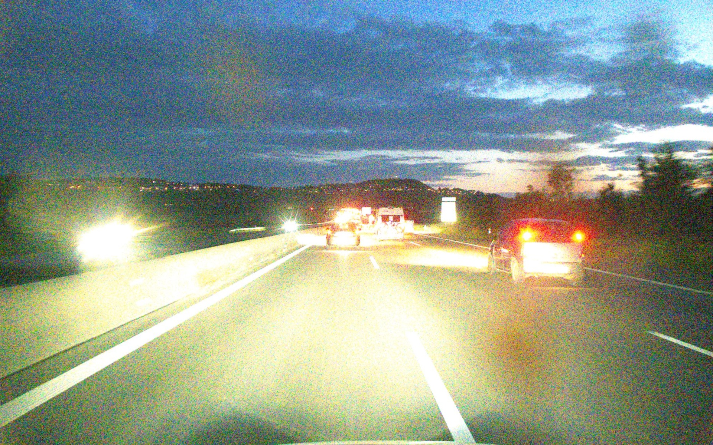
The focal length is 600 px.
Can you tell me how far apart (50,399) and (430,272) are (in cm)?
1436

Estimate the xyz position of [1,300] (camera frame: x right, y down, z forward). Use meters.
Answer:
(-3.63, 0.79, 6.02)

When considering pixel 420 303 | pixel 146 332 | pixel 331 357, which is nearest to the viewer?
pixel 331 357

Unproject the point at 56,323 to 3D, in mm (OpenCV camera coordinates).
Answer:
(-3583, 1174, 7025)

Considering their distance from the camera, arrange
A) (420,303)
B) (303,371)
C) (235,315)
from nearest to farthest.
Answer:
1. (303,371)
2. (235,315)
3. (420,303)

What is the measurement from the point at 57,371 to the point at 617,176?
40.2 metres

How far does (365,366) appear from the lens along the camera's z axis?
6394 millimetres

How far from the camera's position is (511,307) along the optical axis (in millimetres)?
11042

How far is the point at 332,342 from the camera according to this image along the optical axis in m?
7.56

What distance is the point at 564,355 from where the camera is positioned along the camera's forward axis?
700 centimetres

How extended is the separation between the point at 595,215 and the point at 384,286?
1289 inches

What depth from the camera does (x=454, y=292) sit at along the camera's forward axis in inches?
529

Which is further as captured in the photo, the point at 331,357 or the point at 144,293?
the point at 144,293

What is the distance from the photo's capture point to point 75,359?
21.8ft

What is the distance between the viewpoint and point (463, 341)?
309 inches

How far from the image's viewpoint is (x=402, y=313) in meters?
10.2

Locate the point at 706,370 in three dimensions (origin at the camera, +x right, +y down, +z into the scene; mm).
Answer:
(3639, 1528, 6346)

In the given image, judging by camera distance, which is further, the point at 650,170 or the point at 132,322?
the point at 650,170

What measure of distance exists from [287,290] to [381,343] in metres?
5.97

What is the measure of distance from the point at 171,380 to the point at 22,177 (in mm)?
52679

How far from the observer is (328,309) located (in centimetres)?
1060

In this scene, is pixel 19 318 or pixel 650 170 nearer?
pixel 19 318

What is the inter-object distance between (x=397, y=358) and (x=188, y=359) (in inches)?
91.4
